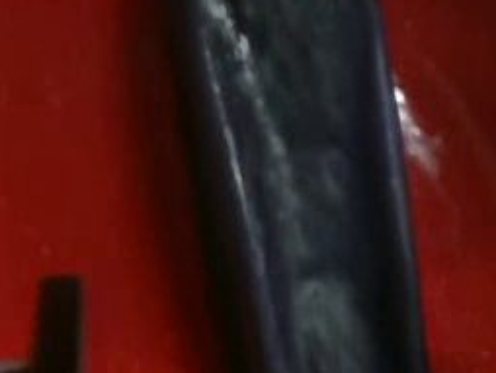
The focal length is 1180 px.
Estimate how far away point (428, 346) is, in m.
0.220
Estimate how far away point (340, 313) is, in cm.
21.3
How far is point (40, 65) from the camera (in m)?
0.245
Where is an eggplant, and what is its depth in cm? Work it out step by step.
Position in the image: (299, 182)
Edge pixels: (197, 198), (403, 162)
Span in pixels = √((403 - 197)² + (198 - 162)²) = 209 px
Real span ≈ 3.9 cm
Depth = focal length × real span / span in pixels = 1180 × 3.9 / 209 = 22.0 cm
